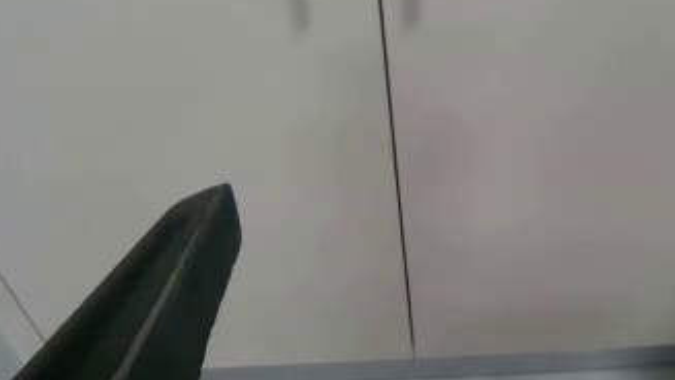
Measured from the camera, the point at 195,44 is 52 centimetres away.
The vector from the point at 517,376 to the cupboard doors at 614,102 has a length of 44 centimetres.
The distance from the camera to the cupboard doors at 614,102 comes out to 53 centimetres.
